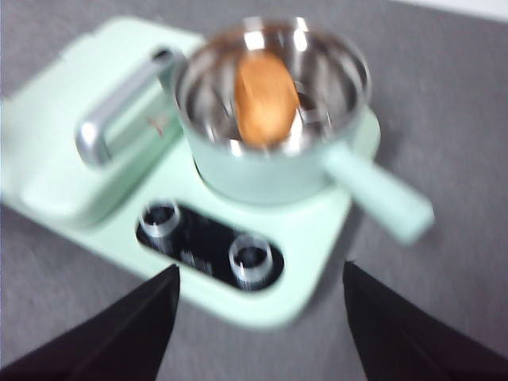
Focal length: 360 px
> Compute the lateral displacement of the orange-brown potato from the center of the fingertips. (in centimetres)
0.5 centimeters to the right
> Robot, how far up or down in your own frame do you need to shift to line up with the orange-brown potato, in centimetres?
3.4 centimeters up
